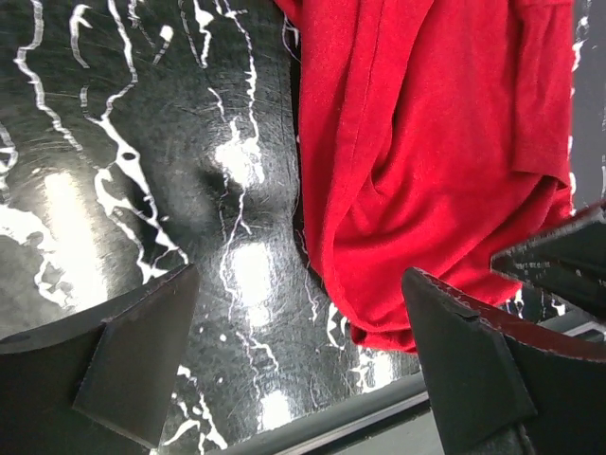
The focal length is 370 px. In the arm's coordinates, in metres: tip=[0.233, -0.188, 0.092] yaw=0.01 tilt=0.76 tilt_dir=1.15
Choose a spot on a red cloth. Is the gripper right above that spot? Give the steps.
Red cloth: at (434, 109)
Going straight down, the gripper lands at: (249, 238)
Offset right in the picture ≈ 0.117 m
Offset up in the picture ≈ 0.081 m
Picture right, in the arm's axes = (cos(yaw), sin(yaw)) = (cos(0.01), sin(0.01)) = (1.000, 0.010)
Picture up, in the arm's axes = (-sin(yaw), cos(yaw)) = (-0.010, 1.000)
Move = offset right × picture right + offset up × picture up = 0.117 × (1.000, 0.010) + 0.081 × (-0.010, 1.000) = (0.116, 0.082) m
New position = tip + move = (0.233, -0.188) + (0.116, 0.082) = (0.349, -0.106) m
Distance to move = √(0.116² + 0.082²) = 0.142 m
Lined up (within 0.02 m)? 0.142 ≥ 0.02, so no
